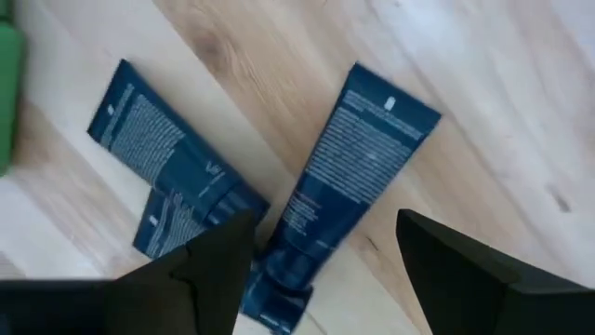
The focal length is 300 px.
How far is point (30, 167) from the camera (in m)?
0.173
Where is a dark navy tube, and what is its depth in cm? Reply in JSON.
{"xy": [381, 124], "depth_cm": 12.5}
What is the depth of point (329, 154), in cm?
13.3
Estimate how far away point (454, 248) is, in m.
0.072
